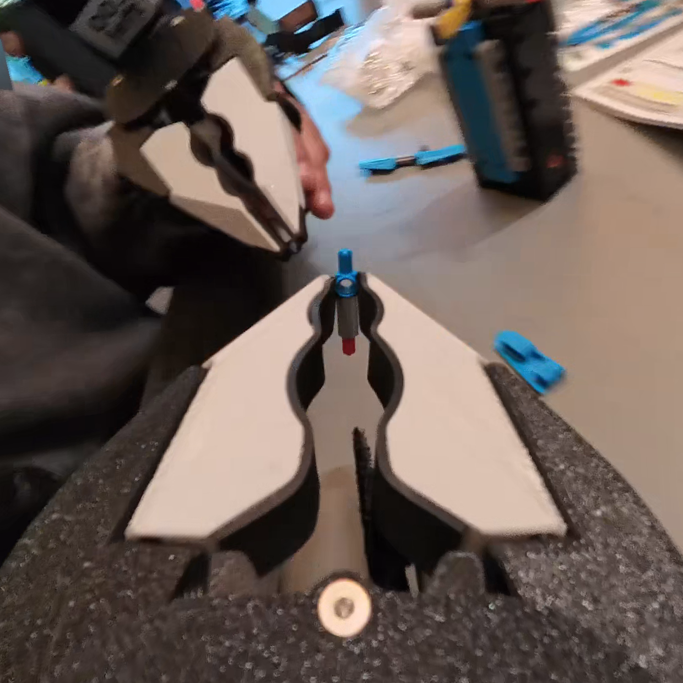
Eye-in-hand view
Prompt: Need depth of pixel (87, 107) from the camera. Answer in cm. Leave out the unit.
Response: 39.3

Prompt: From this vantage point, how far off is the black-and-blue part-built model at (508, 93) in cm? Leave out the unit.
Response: 21.6

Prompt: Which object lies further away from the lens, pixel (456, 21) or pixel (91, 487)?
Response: pixel (456, 21)

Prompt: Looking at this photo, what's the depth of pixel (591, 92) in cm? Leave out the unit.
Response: 29.7

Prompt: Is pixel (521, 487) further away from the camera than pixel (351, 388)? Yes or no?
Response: no

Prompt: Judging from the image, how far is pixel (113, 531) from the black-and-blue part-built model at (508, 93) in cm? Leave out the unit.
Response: 24.4

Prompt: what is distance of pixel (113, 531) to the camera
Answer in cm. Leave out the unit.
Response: 6.6

